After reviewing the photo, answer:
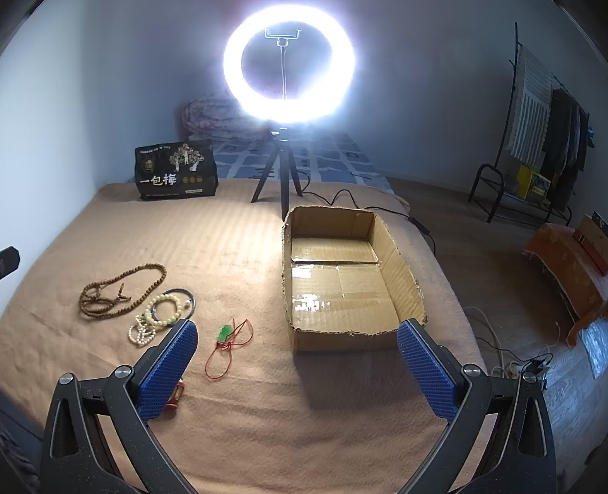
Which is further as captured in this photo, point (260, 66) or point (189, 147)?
point (189, 147)

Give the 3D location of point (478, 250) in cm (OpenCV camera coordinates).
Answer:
(98.3, 1.2, 107.6)

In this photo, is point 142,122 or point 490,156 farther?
point 490,156

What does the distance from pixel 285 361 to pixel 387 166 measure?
1.82m

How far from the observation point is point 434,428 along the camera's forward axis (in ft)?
0.62

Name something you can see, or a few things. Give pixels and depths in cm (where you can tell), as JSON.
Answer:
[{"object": "long brown bead necklace", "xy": [121, 290]}, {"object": "green pendant", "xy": [227, 339], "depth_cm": 28.0}, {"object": "empty cardboard box", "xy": [403, 265], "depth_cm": 33.5}, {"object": "tripod", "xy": [284, 165], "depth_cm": 49.7}]

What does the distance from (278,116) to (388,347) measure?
1.509 feet

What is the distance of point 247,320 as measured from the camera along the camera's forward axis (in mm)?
307

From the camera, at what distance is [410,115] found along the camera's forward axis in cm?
147.1

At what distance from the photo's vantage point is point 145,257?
385mm

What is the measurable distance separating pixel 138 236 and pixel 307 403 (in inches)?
18.58

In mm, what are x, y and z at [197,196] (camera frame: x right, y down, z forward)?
(-286, -137, 584)

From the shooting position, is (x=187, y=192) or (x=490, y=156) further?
(x=490, y=156)

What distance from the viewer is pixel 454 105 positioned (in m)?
1.34

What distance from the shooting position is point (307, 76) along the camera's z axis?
38.0 centimetres

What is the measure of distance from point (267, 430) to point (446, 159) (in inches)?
83.76

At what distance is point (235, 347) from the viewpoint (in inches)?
10.71

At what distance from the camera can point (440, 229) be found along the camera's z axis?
1212 millimetres
